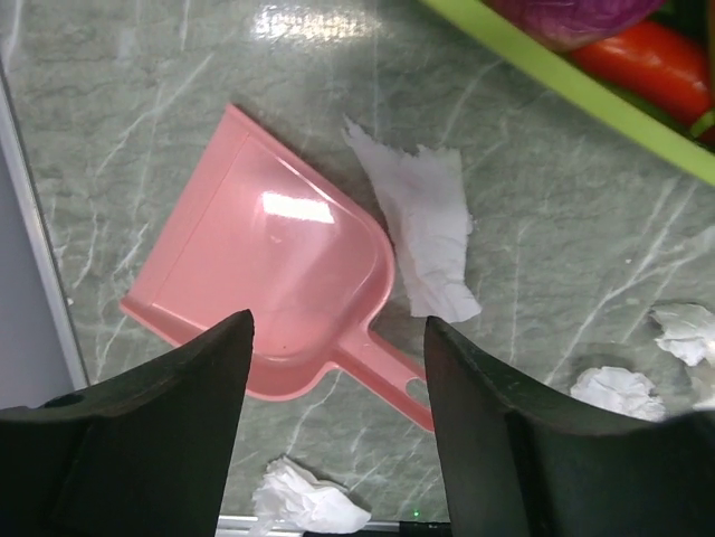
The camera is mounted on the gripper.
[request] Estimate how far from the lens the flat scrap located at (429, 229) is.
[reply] ~23.5 cm.
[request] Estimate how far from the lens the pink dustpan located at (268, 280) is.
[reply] ~26.8 cm.
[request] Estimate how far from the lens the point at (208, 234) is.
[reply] ~25.5 cm.
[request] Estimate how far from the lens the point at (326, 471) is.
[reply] ~34.0 cm.
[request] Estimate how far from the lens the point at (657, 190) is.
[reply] ~24.3 cm.
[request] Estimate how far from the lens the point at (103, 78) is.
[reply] ~22.2 cm.
